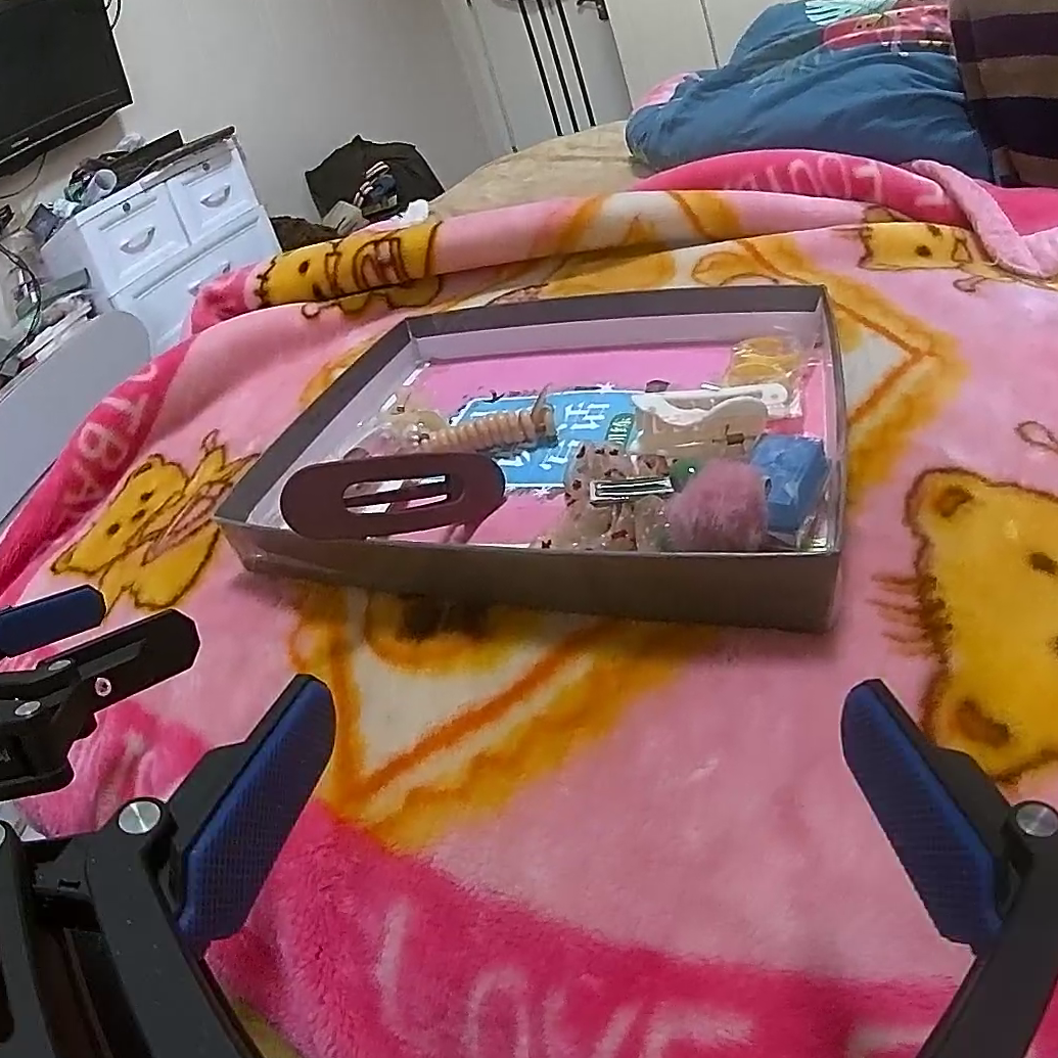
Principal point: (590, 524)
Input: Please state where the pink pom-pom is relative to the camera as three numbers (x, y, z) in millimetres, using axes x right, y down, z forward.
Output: (44, -3, 208)
